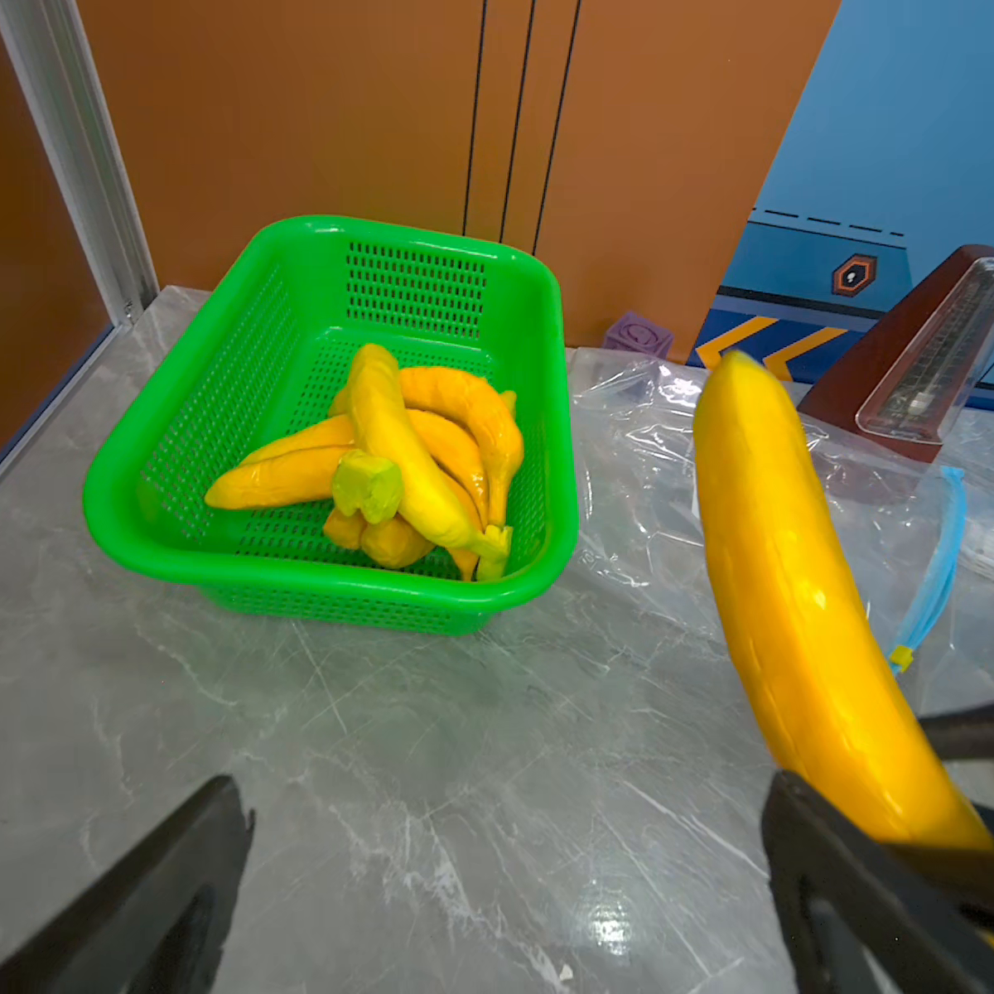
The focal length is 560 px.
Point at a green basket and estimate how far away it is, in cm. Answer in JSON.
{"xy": [334, 284], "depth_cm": 53.3}
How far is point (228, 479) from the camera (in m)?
0.359
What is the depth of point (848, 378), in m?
0.510
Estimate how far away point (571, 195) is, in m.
0.534
